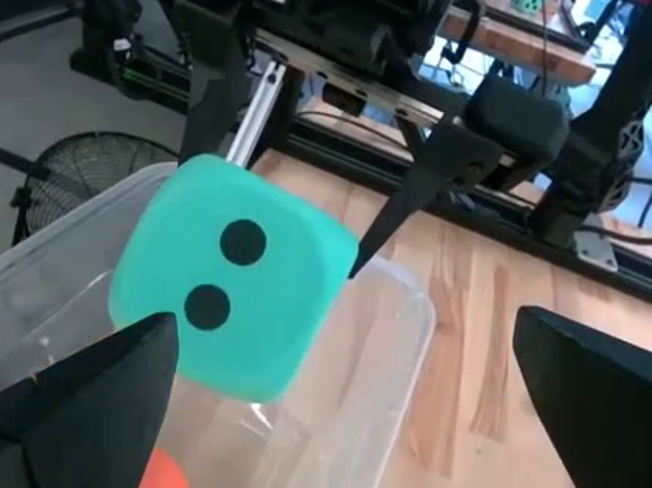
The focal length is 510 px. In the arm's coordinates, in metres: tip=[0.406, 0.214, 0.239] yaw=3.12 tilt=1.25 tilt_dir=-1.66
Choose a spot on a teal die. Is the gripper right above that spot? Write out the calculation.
Teal die: at (238, 255)
Where the gripper would land: below the image
Gap right in the image ~ -0.029 m
Gap up in the image ~ 0.070 m
Image right, in the arm's axes = (cos(yaw), sin(yaw)) = (cos(3.12), sin(3.12)) = (-1.000, 0.022)
Image up, in the arm's axes = (-sin(yaw), cos(yaw)) = (-0.022, -1.000)
Move = gap right * image right + gap up * image up = -0.029 * (-1.000, 0.022) + 0.070 * (-0.022, -1.000) = (0.027, -0.071) m
Target = tip + move = (0.406, 0.214) + (0.027, -0.071) = (0.433, 0.143) m
Length of the move = sqrt(0.027**2 + (-0.071)**2) = 0.076 m
Lined up (within 0.02 m)? 0.076 >= 0.02, so no
